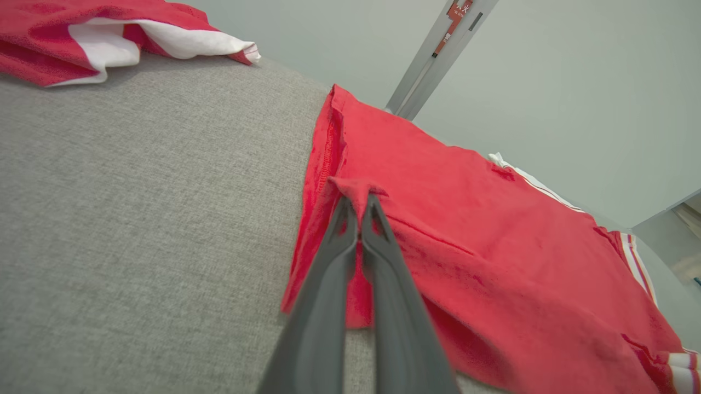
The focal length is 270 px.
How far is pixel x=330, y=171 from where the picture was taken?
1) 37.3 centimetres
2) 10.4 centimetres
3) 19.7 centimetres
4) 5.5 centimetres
3)
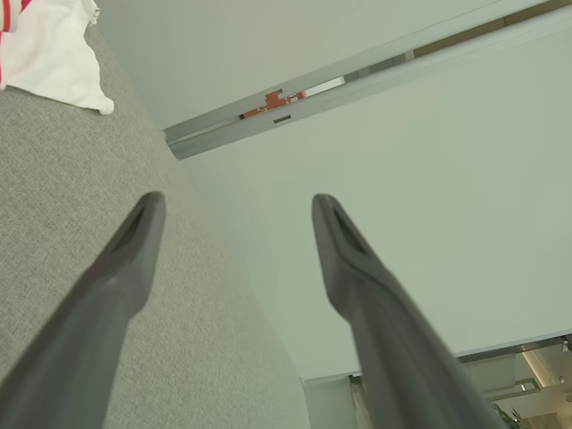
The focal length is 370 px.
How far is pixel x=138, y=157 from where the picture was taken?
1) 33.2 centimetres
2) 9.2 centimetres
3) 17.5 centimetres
1)
